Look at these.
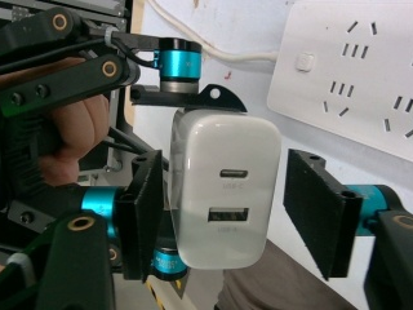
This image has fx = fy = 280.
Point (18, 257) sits seven centimetres from the camera.
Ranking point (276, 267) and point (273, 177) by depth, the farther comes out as point (276, 267).
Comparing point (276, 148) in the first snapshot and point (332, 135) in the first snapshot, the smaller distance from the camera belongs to point (276, 148) in the first snapshot.
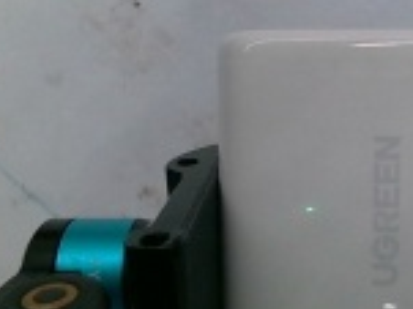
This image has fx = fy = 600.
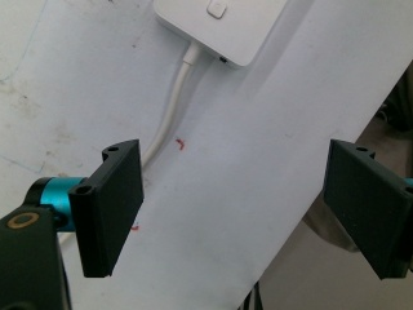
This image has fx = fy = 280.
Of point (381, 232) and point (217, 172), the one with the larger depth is point (217, 172).
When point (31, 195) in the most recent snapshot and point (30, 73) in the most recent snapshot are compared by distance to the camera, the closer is point (31, 195) in the most recent snapshot.
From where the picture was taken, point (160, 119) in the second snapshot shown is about seventeen centimetres away.
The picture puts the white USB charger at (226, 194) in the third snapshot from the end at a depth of seven centimetres.
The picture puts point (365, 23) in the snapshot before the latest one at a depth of sixteen centimetres.
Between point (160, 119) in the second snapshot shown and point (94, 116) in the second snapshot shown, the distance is two centimetres.
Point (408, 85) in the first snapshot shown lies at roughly seventeen centimetres from the camera.
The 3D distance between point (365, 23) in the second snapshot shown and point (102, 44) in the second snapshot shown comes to seven centimetres.
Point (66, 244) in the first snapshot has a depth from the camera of seven centimetres.
